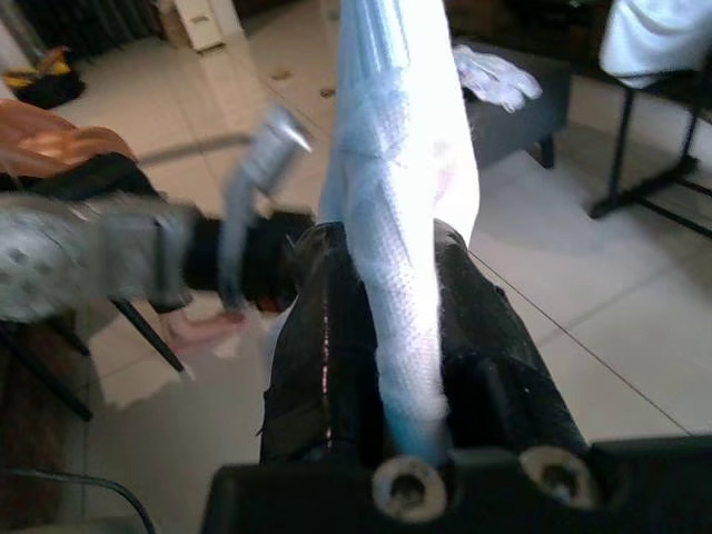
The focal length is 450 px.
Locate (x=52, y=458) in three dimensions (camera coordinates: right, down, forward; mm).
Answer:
(-591, 390, 861)

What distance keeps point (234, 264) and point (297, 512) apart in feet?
0.725

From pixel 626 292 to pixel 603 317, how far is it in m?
0.087

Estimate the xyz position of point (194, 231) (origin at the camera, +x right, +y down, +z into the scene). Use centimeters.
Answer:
(-9.6, -1.7, 26.4)

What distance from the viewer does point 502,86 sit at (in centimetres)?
106.6

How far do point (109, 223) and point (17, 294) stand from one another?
63mm

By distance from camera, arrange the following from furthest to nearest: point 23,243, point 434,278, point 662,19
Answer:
point 662,19 > point 23,243 > point 434,278

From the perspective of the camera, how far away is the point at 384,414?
5.9 centimetres

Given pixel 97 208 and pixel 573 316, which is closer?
pixel 97 208

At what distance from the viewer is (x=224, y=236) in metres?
0.262

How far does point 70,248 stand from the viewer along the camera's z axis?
24.3 cm

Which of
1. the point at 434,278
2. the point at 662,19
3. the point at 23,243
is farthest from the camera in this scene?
the point at 662,19

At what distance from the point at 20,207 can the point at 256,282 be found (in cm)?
13.0

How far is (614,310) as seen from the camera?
929 millimetres

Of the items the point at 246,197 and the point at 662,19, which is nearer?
the point at 246,197

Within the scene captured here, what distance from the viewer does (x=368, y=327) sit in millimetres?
62

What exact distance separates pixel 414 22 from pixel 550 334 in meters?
0.975

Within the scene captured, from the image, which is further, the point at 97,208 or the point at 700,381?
the point at 700,381

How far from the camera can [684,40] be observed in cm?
80.9

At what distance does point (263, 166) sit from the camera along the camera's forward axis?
251 millimetres

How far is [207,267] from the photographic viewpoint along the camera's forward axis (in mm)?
264

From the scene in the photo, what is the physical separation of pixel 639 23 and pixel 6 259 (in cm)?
99.0

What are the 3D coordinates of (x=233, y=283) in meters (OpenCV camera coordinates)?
(-0.072, 0.014, 0.264)
